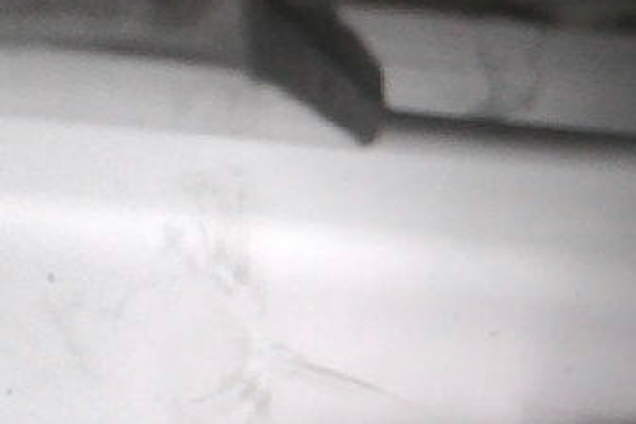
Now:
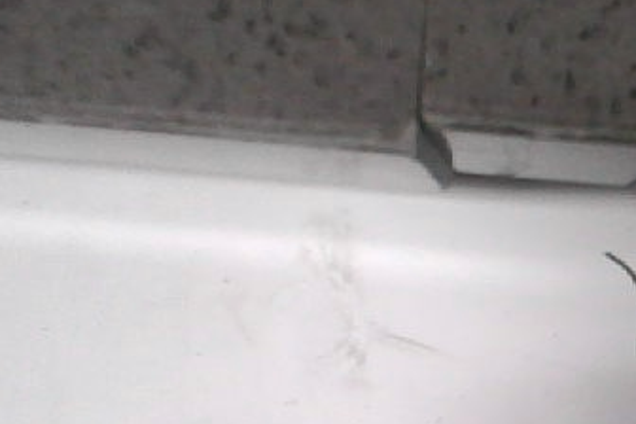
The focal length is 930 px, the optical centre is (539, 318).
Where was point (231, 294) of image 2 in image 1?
[59, 299]
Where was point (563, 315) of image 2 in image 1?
[579, 338]
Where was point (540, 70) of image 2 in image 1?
out of view
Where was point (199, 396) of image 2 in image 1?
out of view
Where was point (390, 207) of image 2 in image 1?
[309, 164]
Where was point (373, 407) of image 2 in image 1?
out of view
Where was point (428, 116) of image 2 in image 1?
out of view
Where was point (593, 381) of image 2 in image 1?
out of view
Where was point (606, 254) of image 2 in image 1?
out of view
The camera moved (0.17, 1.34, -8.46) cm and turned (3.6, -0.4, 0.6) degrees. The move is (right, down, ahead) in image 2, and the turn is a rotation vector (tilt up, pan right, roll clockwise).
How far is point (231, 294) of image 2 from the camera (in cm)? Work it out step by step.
Match in image 1: (59, 299)
Lens distortion: small
Corrected for the turn = (59, 299) rotated by (-3.6, 0.4, -0.6) degrees = (67, 362)
Shift in x = 67 - 231 = -164 px
Pixels from centre = 67 - 539 = -472 px
Depth = (focal length * move right - pixels from centre * move ahead) / shift = (930 * 0.17 - (-472) * (-8.46)) / (-164) = (158.1 - 3993.12) / (-164) = -3835.02 / (-164) = 23.4 cm
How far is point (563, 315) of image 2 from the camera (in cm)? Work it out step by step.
Match in image 1: (579, 338)
Lens distortion: small
Corrected for the turn = (579, 338) rotated by (-3.6, 0.4, -0.6) degrees = (586, 396)
Shift in y = 396 - 315 = 81 px
Pixels from centre = 396 - 318 = 78 px
Depth = (focal length * move down - pixels from centre * move ahead) / shift = (930 * 1.34 - 78 * (-8.46)) / 81 = (1246.2 - (-659.88)) / 81 = 1906.08 / 81 = 23.5 cm
